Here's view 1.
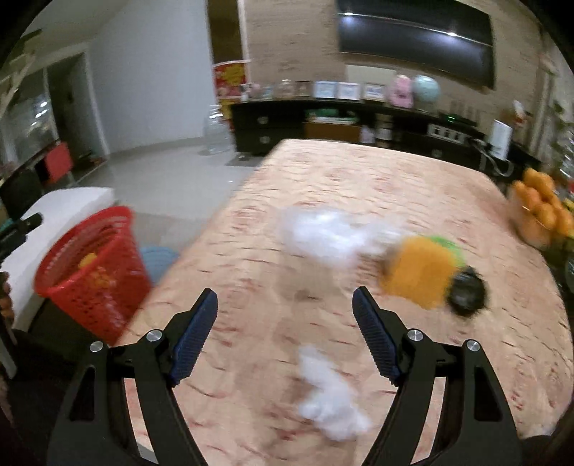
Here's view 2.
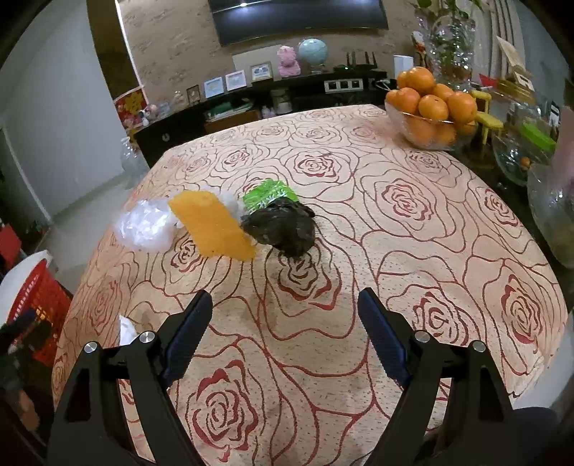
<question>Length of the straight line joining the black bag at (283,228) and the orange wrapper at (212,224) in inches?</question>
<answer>~2.4 inches.</answer>
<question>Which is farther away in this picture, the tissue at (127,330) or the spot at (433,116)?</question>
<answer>The spot at (433,116).</answer>
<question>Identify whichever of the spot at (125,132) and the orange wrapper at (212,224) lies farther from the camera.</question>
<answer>The spot at (125,132).</answer>
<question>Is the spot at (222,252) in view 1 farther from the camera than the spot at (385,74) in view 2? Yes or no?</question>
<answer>No.</answer>
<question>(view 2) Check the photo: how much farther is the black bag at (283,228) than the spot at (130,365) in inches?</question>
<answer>~4.7 inches.</answer>
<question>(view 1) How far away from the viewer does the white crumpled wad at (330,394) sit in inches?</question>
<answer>~5.7 inches.</answer>
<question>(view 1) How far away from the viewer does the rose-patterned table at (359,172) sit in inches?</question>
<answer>~17.2 inches.</answer>
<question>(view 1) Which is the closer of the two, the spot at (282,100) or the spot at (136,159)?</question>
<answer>The spot at (282,100).</answer>
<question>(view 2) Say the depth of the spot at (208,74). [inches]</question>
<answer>~50.4 inches.</answer>
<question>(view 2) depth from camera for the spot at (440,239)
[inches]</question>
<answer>~7.0 inches.</answer>
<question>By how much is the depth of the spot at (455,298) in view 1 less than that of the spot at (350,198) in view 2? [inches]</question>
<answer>3.1 inches.</answer>
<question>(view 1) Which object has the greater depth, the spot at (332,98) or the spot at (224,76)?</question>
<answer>The spot at (224,76).</answer>
